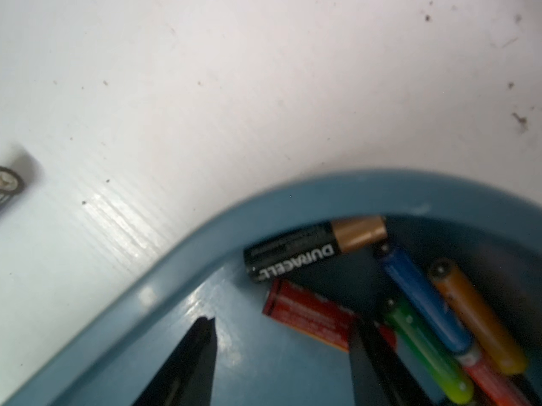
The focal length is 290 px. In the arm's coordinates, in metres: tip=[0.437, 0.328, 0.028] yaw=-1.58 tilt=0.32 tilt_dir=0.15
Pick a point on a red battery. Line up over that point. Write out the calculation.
Red battery: pixel (307, 313)
Going straight down, the gripper lands at: (276, 319)
Offset right in the picture ≈ 0.011 m
Offset up in the picture ≈ 0.002 m
Picture right, in the arm's axes = (cos(yaw), sin(yaw)) = (cos(-1.58), sin(-1.58)) = (-0.009, -1.000)
Picture up, in the arm's axes = (-sin(yaw), cos(yaw)) = (1.000, -0.009)
Move = offset right × picture right + offset up × picture up = 0.011 × (-0.009, -1.000) + 0.002 × (1.000, -0.009) = (0.002, -0.011) m
Target = tip + move = (0.437, 0.328) + (0.002, -0.011) = (0.439, 0.317) m
Length of the move = √(0.002² + (-0.011)²) = 0.011 m
Lined up to begin with (within 0.02 m)? 0.011 < 0.02, so yes
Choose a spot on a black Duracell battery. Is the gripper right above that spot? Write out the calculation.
Black Duracell battery: pixel (313, 252)
Going straight down, the gripper lands at: (276, 319)
Offset right in the picture ≈ 0.012 m
Offset up in the picture ≈ 0.024 m
Picture right, in the arm's axes = (cos(yaw), sin(yaw)) = (cos(-1.58), sin(-1.58)) = (-0.009, -1.000)
Picture up, in the arm's axes = (-sin(yaw), cos(yaw)) = (1.000, -0.009)
Move = offset right × picture right + offset up × picture up = 0.012 × (-0.009, -1.000) + 0.024 × (1.000, -0.009) = (0.024, -0.012) m
Target = tip + move = (0.437, 0.328) + (0.024, -0.012) = (0.461, 0.316) m
Length of the move = √(0.024² + (-0.012)²) = 0.027 m
Lined up (within 0.02 m)? 0.027 ≥ 0.02, so no
